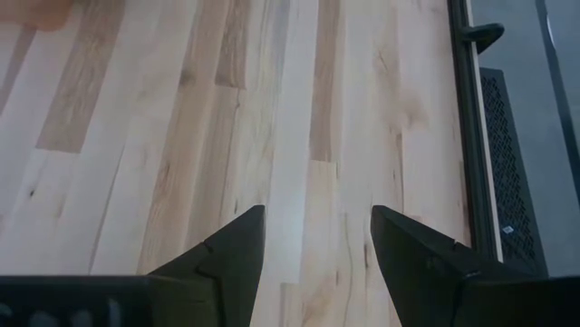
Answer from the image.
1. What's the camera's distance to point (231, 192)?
Point (231, 192) is at a depth of 34.7 centimetres.
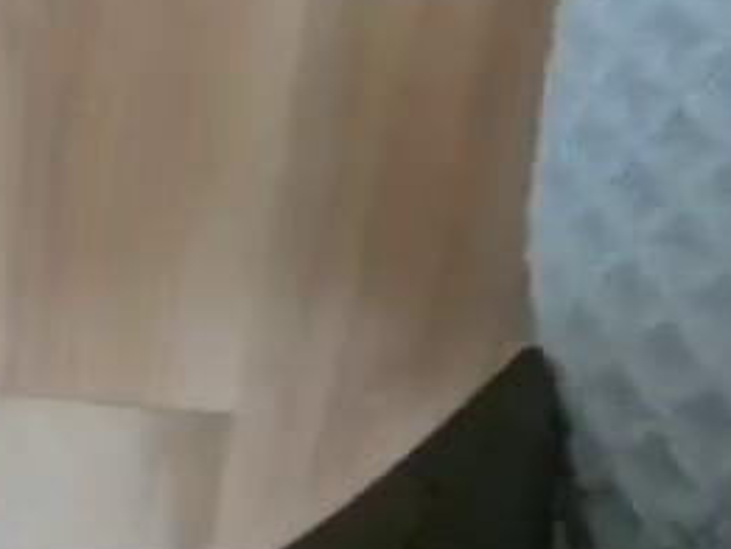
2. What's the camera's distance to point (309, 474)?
Point (309, 474) is at a depth of 12.3 centimetres.
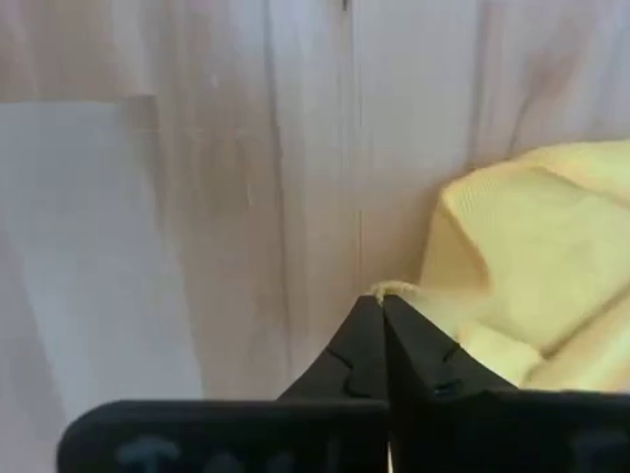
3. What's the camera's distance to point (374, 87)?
Point (374, 87) is at a depth of 13.9 centimetres.
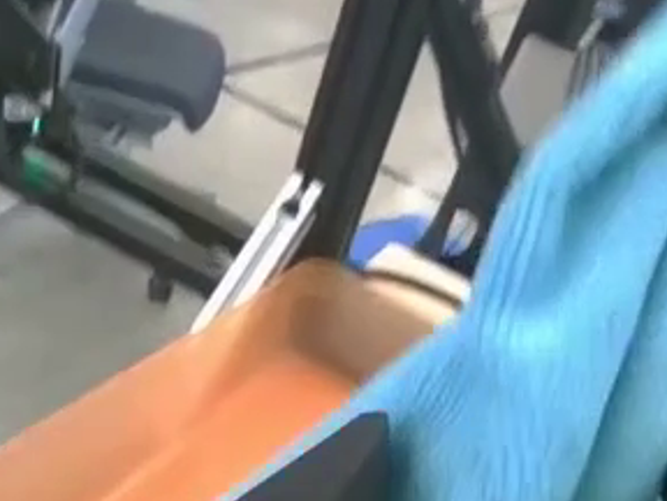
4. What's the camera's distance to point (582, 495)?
Point (582, 495) is at a depth of 9.4 centimetres.
